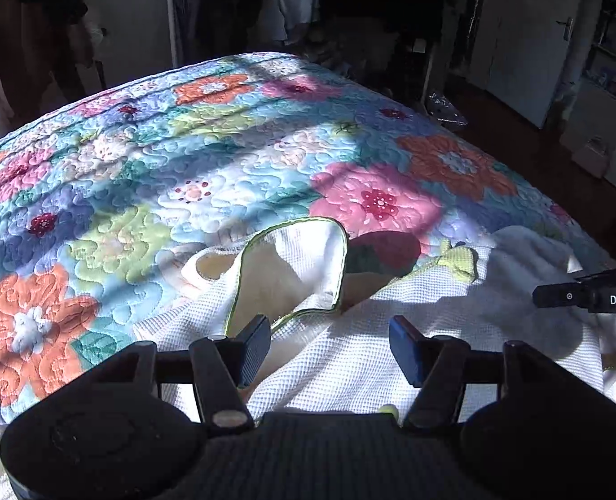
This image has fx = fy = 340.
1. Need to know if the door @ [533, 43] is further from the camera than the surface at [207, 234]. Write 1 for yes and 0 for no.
1
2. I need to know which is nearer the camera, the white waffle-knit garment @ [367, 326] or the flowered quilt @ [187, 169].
The white waffle-knit garment, it seems.
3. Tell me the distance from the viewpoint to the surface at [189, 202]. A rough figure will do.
Roughly 0.37 meters from the viewpoint.
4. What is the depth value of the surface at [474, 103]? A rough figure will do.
Around 2.26 meters.
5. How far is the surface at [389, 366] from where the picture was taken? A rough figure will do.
The camera is 0.19 meters from the surface at [389, 366].
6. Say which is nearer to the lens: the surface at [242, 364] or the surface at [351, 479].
Should be the surface at [351, 479].
